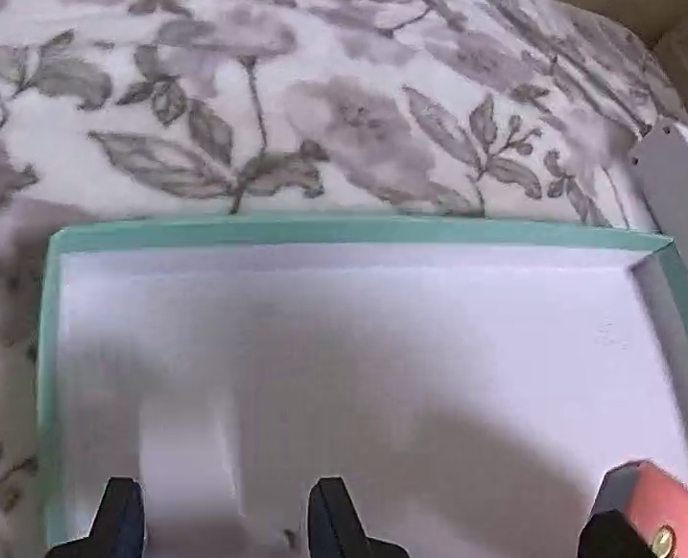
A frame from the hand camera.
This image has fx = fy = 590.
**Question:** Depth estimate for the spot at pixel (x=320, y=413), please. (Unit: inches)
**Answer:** 7.6 inches

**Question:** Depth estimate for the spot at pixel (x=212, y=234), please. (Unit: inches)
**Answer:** 7.3 inches

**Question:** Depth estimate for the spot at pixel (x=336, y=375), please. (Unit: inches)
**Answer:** 8.0 inches

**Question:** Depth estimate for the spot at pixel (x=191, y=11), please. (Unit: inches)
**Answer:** 10.8 inches

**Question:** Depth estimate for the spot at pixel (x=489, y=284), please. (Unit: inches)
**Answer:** 9.8 inches

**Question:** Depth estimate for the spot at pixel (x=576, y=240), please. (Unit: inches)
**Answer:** 10.0 inches

